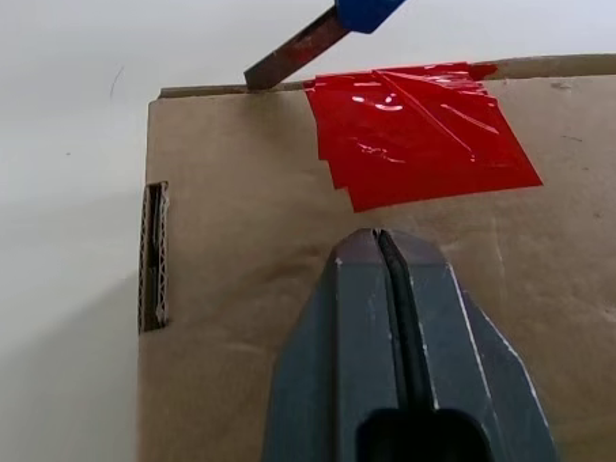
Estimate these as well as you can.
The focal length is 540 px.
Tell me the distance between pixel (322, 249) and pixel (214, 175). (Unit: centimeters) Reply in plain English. In the real scene, pixel (322, 249) and pixel (214, 175) are separated by 3.1 centimeters, point to point.
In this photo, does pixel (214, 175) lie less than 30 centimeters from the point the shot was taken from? Yes
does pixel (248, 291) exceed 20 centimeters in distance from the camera No
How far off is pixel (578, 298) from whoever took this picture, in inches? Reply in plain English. The distance between the lens and pixel (578, 298) is 3.9 inches.
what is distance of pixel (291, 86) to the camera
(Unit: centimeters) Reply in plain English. Pixel (291, 86) is at a depth of 13.7 centimeters.
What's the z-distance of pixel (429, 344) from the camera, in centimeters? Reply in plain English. Seen from the camera, pixel (429, 344) lies at a depth of 6.4 centimeters.
